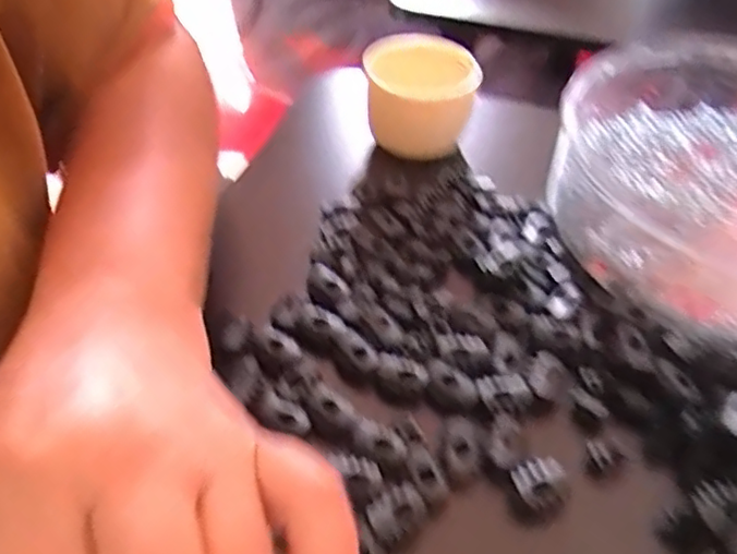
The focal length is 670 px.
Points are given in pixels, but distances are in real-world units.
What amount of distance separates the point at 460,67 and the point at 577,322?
174 mm

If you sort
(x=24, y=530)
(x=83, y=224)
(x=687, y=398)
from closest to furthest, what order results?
(x=24, y=530), (x=83, y=224), (x=687, y=398)

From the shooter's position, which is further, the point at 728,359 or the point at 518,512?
the point at 728,359

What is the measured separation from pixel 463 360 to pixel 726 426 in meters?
0.10

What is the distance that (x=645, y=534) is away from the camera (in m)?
0.25

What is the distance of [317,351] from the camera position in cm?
29.5

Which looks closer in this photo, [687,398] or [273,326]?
[687,398]

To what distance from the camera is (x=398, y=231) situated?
354 millimetres

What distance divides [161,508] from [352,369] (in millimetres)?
149

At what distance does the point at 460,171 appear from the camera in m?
0.39

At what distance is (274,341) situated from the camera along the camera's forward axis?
11.76 inches

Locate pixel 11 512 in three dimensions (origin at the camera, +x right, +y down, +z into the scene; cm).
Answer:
(-7.5, 4.9, 14.0)

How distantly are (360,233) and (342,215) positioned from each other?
17 mm

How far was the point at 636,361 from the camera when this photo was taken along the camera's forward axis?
28.3 centimetres

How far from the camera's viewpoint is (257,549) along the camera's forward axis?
15.4cm

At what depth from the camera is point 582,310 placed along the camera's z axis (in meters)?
0.31

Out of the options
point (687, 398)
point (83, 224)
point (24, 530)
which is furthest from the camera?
point (687, 398)

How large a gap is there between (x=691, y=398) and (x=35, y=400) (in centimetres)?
23.6

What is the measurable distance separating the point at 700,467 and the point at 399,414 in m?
0.12

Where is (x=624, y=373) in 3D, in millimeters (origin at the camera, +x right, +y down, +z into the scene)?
(108, 41, 284)

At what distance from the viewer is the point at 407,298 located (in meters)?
0.32

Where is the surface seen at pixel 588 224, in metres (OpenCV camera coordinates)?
(0.110, -0.026, 0.334)

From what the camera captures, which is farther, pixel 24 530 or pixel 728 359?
pixel 728 359
